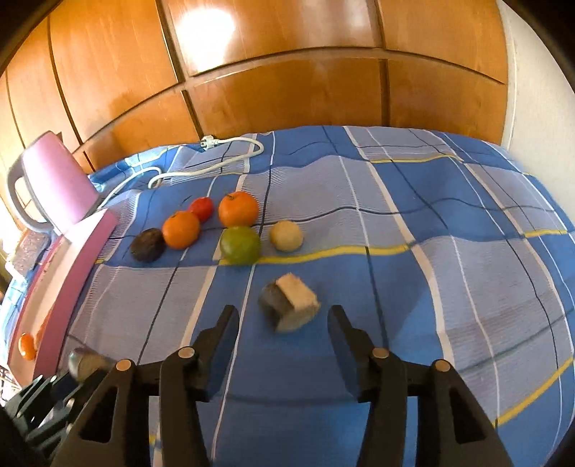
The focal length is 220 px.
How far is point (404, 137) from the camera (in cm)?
30.5
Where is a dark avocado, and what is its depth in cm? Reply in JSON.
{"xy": [147, 244], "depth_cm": 19.7}
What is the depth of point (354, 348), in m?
0.08
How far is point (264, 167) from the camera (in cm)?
28.6
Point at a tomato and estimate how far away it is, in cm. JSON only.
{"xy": [201, 209], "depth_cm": 22.5}
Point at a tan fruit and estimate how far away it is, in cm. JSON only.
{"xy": [286, 235], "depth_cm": 17.2}
